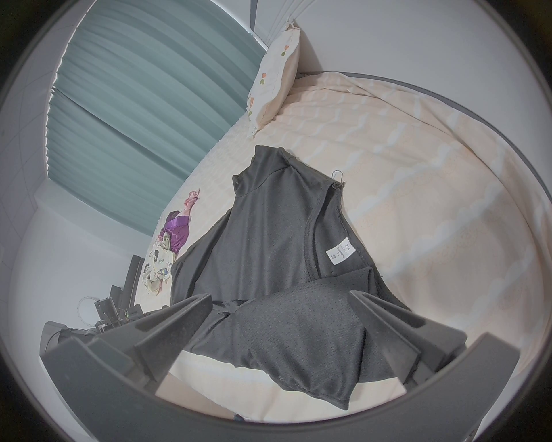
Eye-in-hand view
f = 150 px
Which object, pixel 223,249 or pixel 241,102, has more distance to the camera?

pixel 241,102

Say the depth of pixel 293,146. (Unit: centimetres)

31.8 cm

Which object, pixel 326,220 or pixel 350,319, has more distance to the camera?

pixel 326,220

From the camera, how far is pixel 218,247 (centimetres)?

32.8 cm

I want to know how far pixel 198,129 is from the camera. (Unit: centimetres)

125.7 cm

